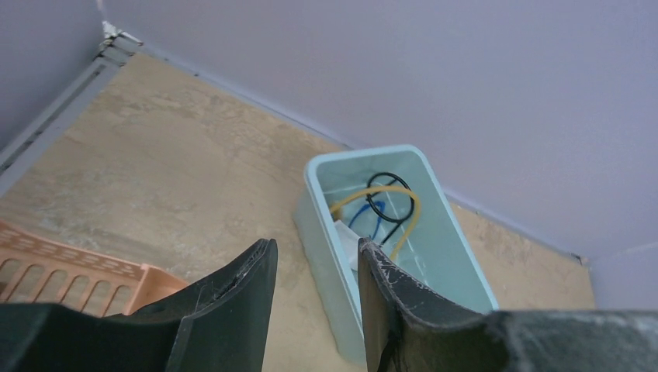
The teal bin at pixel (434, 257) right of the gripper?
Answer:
Yes
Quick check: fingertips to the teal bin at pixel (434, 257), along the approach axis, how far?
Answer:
0.196 m
